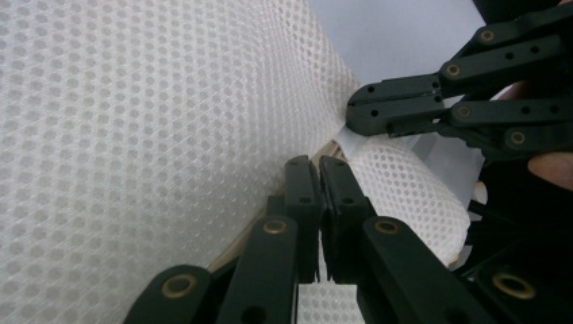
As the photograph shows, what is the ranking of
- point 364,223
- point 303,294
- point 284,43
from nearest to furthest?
1. point 364,223
2. point 303,294
3. point 284,43

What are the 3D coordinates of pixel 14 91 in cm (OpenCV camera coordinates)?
(-7.6, -2.0, 8.1)

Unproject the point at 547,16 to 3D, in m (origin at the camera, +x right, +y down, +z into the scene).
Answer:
(0.103, -0.057, 0.115)

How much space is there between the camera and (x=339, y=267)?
0.08 m

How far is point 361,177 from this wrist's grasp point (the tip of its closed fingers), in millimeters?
33

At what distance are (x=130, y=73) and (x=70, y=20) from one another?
23 mm

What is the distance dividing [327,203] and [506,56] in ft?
0.34

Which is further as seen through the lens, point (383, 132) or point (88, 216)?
point (383, 132)

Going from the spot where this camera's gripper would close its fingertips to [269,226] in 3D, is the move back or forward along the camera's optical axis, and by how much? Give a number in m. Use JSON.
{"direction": "back", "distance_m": 0.043}

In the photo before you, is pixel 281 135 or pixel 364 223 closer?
pixel 364 223

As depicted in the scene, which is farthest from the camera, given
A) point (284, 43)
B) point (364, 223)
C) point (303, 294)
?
point (284, 43)

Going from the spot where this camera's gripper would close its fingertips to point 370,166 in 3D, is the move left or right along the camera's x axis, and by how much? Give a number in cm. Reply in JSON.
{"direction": "right", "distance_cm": 3.0}

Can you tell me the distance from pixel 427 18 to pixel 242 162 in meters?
0.21

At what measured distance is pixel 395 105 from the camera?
128 millimetres

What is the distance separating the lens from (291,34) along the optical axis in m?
0.14

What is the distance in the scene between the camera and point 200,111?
0.11m

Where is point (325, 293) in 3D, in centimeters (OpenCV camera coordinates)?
(1.3, 4.6, 10.2)

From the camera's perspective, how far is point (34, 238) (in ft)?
0.25

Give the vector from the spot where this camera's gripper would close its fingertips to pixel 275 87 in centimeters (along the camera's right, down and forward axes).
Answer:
(-1.4, -3.9, 1.0)

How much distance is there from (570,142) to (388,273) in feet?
0.36

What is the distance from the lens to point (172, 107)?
0.332 ft

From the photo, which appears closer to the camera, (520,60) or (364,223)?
(364,223)

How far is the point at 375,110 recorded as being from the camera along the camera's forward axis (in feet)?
0.43

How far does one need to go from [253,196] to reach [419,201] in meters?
0.08

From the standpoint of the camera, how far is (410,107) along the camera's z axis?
0.13 m

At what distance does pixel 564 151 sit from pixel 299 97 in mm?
110

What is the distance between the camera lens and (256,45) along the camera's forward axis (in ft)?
0.41
